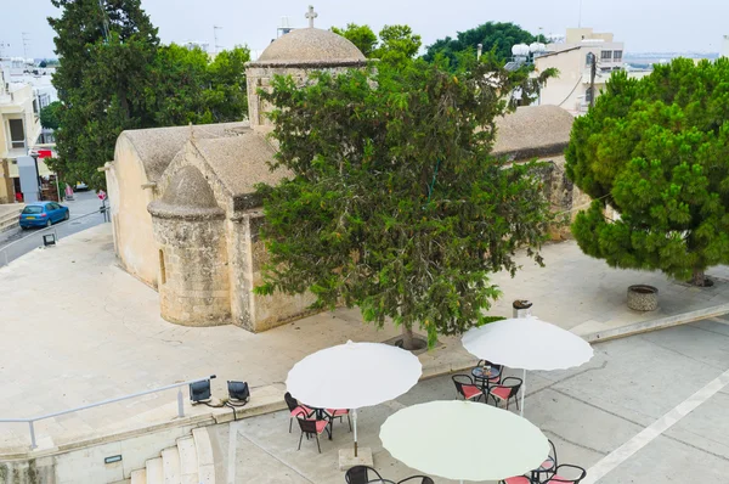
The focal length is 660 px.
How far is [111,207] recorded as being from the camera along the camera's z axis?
22.9 m

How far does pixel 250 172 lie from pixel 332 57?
4170 millimetres

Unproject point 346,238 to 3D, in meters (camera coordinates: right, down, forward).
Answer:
(-0.32, -0.06, 12.08)

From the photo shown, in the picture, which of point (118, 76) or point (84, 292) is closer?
point (84, 292)

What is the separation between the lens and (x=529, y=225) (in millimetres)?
12805

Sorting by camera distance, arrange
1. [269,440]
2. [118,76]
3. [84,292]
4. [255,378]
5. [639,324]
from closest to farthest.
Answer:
[269,440] → [255,378] → [639,324] → [84,292] → [118,76]

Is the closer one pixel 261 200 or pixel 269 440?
pixel 269 440

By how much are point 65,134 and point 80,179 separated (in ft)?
6.26

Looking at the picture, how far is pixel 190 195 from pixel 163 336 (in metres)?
3.52

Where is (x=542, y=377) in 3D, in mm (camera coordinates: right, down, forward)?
(3669, 2792, 13547)

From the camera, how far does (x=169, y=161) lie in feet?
63.9

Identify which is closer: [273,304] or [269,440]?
[269,440]

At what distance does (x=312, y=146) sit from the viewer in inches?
545

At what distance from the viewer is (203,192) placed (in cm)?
1630

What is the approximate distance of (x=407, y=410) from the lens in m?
8.97

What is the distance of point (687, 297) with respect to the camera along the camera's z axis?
18109 mm

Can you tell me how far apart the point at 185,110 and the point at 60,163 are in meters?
5.73

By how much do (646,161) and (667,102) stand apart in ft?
9.67

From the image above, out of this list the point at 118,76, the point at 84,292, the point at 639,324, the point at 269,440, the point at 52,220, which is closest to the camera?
the point at 269,440

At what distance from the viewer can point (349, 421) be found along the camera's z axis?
1189 centimetres

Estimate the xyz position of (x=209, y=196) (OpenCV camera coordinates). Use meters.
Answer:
(-3.84, -1.13, 16.30)

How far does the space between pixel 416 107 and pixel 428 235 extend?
7.58 feet

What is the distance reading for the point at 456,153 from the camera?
1193 centimetres
